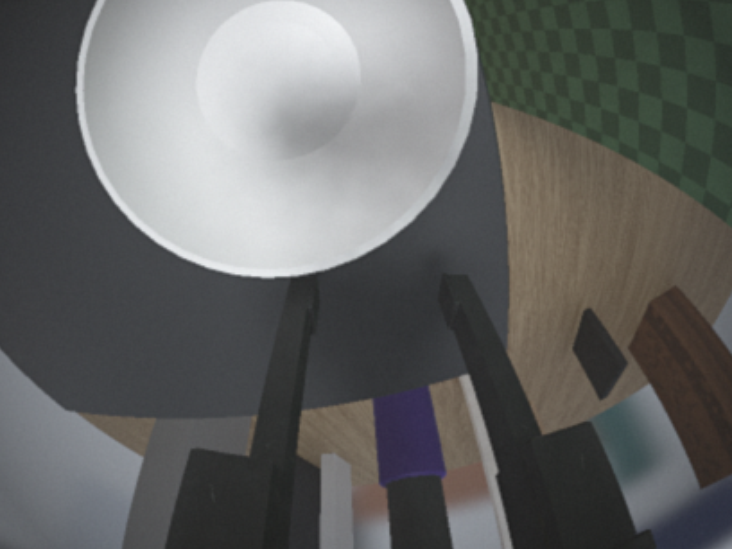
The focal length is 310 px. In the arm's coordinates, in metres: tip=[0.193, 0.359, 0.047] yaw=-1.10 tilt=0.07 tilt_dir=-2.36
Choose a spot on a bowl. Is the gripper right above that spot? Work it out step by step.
Bowl: at (277, 85)
Spot straight below the gripper: (374, 247)
Gap right in the picture ≈ -0.033 m
Gap up in the picture ≈ 0.070 m
Picture right, in the arm's axes = (cos(yaw), sin(yaw)) = (cos(-1.10), sin(-1.10)) = (0.454, -0.891)
Picture up, in the arm's axes = (-sin(yaw), cos(yaw)) = (0.891, 0.454)
Move = gap right · picture right + gap up · picture up = -0.033 · (0.454, -0.891) + 0.070 · (0.891, 0.454) = (0.047, 0.061) m
New position = tip + move = (0.193, 0.359) + (0.047, 0.061) = (0.240, 0.420) m
Distance to move = √(0.047² + 0.061²) = 0.077 m
Lined up (within 0.02 m)? 0.077 ≥ 0.02, so no
